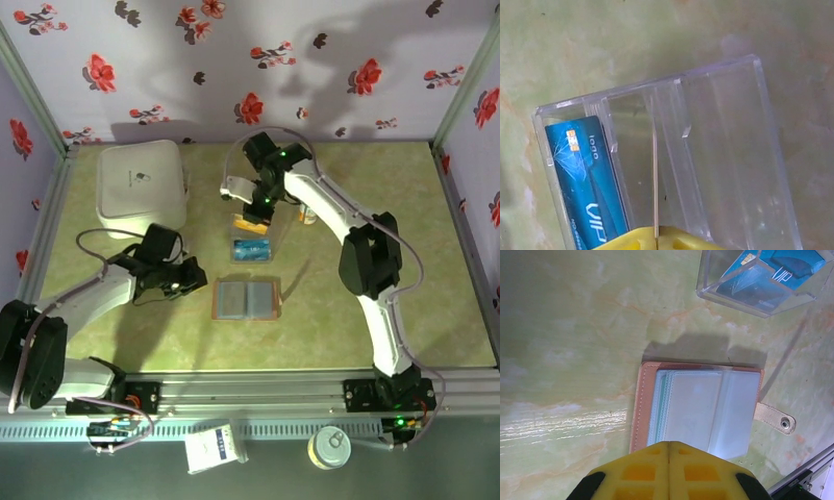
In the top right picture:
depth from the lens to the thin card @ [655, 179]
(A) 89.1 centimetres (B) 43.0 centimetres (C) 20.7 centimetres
C
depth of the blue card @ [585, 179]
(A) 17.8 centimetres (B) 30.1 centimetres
A
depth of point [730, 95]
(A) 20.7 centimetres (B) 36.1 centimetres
A
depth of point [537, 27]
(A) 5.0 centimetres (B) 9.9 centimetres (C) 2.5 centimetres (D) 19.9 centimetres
D
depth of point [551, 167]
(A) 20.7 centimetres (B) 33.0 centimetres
A
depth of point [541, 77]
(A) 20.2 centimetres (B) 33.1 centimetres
A
